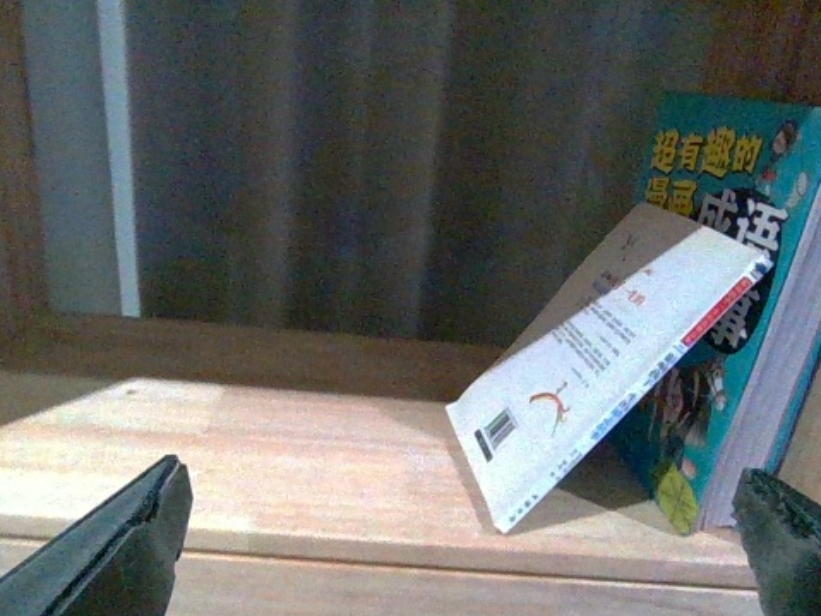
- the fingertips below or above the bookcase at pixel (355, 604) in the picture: above
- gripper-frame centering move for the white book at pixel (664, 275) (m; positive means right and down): [0.146, 0.095]
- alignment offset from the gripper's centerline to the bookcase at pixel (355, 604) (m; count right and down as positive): [-0.033, 0.256]
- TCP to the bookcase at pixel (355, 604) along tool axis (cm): 18.8
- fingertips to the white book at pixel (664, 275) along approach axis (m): 0.287
